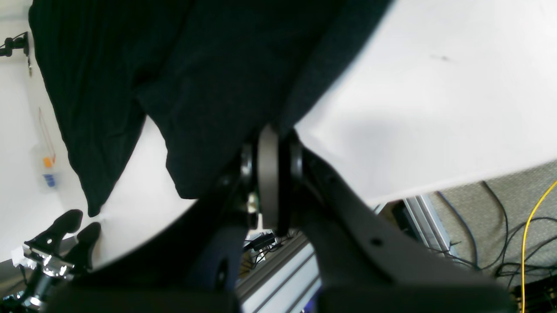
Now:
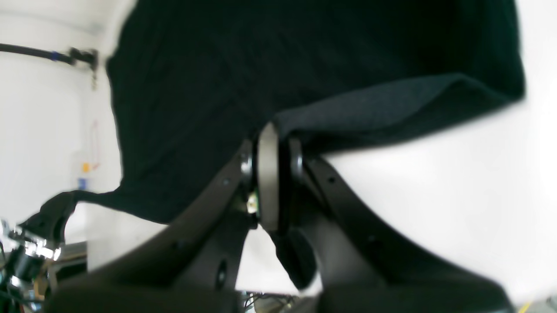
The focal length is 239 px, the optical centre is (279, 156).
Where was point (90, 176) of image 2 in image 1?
[54, 171]
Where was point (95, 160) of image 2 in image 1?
[51, 151]
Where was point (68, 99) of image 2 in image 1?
[7, 91]
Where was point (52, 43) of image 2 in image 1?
out of view
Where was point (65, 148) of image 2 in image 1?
[21, 146]
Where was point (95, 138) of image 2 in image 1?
[47, 128]
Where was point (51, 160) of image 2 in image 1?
[9, 161]
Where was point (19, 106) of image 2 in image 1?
out of view
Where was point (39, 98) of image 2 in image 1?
out of view
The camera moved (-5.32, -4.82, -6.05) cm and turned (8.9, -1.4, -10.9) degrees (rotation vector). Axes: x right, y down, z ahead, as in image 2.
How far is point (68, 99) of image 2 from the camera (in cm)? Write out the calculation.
In image 1: (7, 91)
Lens distortion: too large to triangulate
Estimated depth ≈ 96.3 cm
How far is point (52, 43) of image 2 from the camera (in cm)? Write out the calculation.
In image 1: out of view, so can't triangulate
Estimated depth ≈ 88.7 cm
